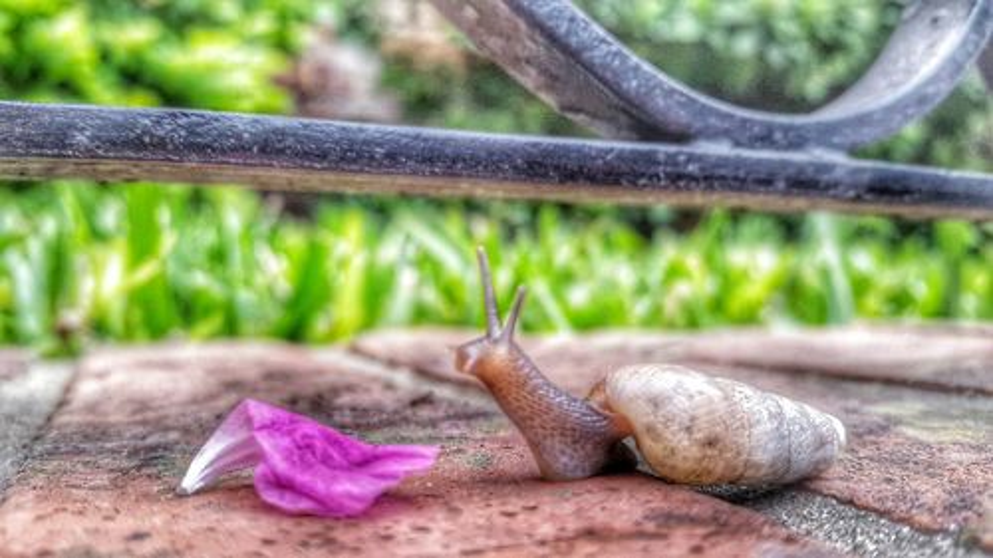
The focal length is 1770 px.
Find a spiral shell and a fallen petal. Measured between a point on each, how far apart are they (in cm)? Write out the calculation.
Spiral shell: at (719, 427), depth ≈ 22.2 cm
Fallen petal: at (302, 461), depth ≈ 22.3 cm
Difference across the image ≈ 5.3 cm
Depth difference = 22.3 − 22.2 = 0.1 cm
Total distance = √(difference across the image² + depth difference²) = √(5.3² + 0.1²) = 5.3 cm
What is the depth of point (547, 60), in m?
0.260
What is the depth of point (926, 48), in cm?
28.8
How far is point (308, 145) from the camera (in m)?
0.240
